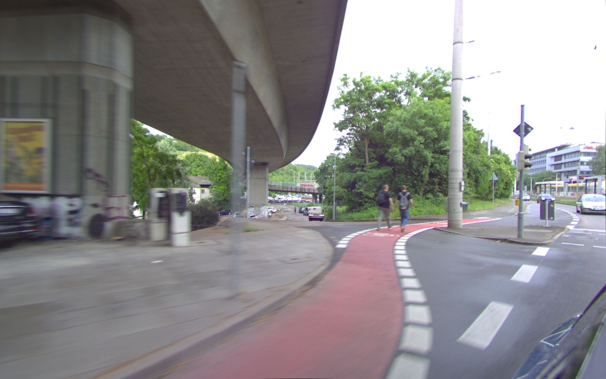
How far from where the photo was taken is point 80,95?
8240mm

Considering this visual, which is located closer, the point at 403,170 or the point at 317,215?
the point at 403,170

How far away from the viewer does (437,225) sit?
15133 millimetres

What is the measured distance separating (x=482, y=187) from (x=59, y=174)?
3067cm

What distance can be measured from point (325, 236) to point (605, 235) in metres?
9.66

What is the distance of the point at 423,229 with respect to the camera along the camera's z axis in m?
13.0

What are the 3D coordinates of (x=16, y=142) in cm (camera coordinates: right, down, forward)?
(-743, -110, 825)

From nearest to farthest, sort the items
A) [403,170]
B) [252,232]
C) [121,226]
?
1. [121,226]
2. [252,232]
3. [403,170]

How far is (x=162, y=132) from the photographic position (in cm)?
2814

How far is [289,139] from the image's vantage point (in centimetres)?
5072

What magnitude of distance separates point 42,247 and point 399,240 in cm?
930

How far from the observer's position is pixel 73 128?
8239 millimetres

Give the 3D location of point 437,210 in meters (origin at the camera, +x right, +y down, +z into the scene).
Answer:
(9.72, 1.68, 21.91)

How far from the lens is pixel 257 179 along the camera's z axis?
6732 centimetres

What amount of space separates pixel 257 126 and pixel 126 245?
20.5 meters

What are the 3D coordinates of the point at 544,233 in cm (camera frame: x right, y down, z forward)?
(870, 162, 1108)

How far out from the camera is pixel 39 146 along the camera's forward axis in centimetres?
820

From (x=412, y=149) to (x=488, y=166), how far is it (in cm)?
1006

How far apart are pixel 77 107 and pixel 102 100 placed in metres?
0.62

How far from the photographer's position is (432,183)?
81.5ft

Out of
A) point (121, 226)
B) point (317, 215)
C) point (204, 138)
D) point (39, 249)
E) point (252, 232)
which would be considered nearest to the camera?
point (39, 249)

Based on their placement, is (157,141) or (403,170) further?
(157,141)

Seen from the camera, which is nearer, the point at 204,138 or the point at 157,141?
the point at 204,138
